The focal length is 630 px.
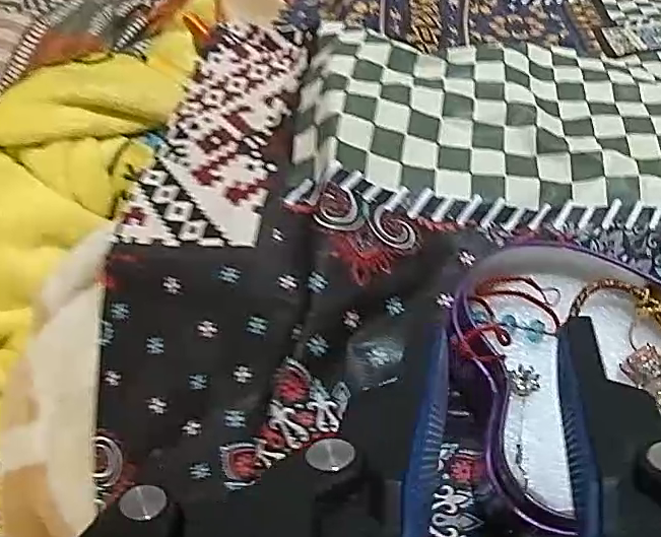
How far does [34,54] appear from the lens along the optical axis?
22.74 inches

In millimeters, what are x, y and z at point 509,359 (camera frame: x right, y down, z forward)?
(56, 30, 192)

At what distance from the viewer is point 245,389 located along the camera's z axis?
21.9 cm

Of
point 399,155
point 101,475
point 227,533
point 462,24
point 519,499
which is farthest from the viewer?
point 462,24

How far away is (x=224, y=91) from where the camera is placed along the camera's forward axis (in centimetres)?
31.1

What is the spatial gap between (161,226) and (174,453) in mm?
91

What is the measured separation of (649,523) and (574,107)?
0.822 ft

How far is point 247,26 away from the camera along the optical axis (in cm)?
34.5

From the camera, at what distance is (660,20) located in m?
0.395

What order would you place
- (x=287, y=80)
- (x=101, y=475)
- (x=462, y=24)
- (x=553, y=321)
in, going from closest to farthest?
(x=553, y=321)
(x=101, y=475)
(x=287, y=80)
(x=462, y=24)

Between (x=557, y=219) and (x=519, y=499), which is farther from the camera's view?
(x=557, y=219)

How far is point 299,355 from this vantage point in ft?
0.683

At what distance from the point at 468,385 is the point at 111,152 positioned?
25.6 centimetres

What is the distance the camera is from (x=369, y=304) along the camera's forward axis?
0.222 m

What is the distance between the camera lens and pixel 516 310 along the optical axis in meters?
0.201

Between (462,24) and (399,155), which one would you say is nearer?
(399,155)

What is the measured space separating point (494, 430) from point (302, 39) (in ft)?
0.795

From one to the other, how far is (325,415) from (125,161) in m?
0.222

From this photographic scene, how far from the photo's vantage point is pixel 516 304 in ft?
0.663

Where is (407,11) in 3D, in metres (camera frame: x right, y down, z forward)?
(0.051, -0.185, 0.424)

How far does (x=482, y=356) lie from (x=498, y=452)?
0.032 m

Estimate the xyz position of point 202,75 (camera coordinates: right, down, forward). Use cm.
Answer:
(-7.2, -9.8, 31.7)
